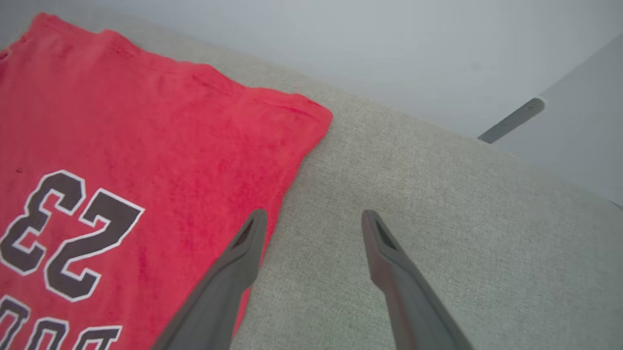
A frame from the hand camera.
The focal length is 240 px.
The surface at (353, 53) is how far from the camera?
approx. 37.9 centimetres
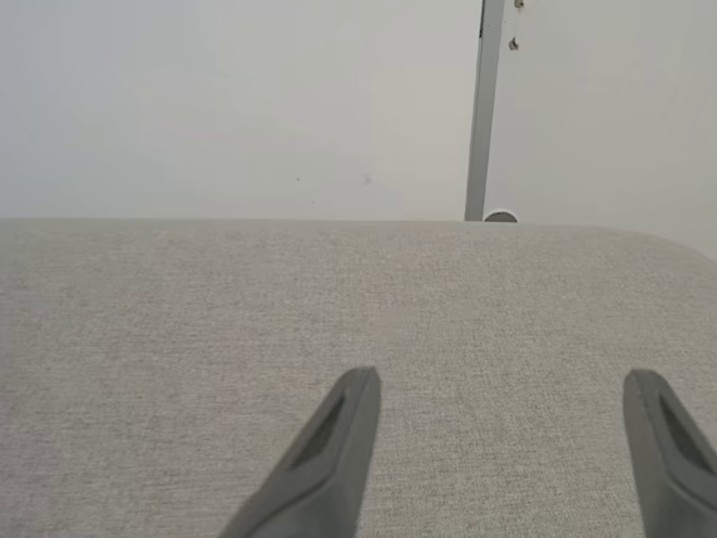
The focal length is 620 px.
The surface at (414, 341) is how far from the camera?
approx. 29.9 centimetres
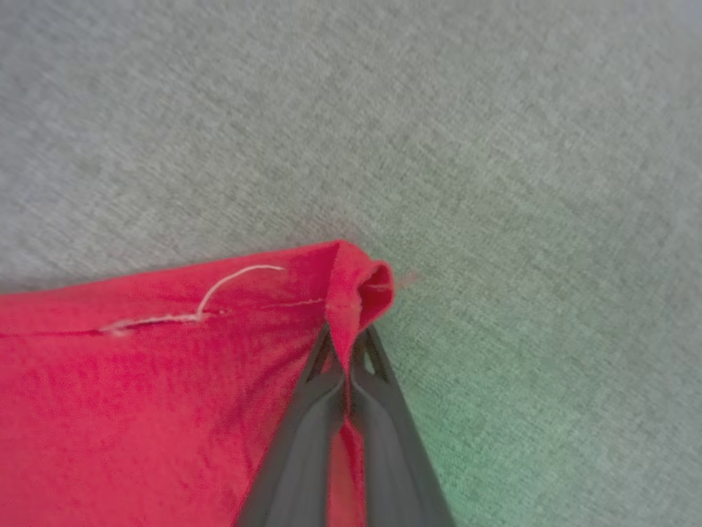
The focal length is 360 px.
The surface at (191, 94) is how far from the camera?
approx. 10.3 centimetres
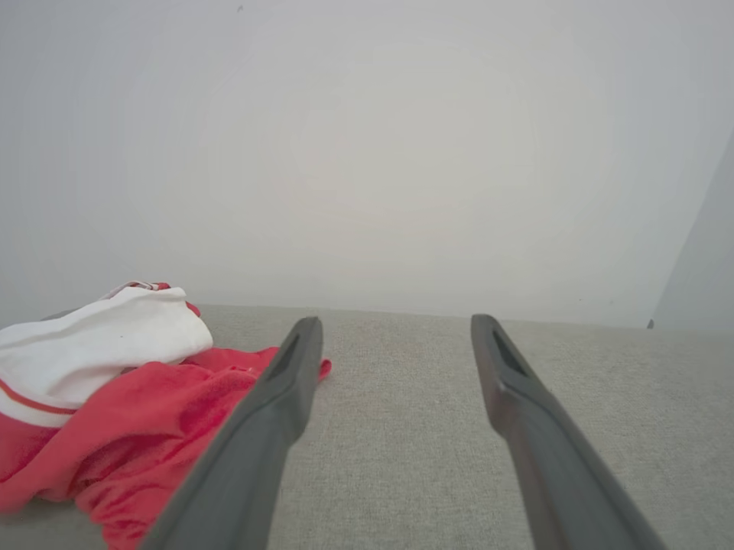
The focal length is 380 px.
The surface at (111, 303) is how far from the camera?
approx. 26.5 centimetres
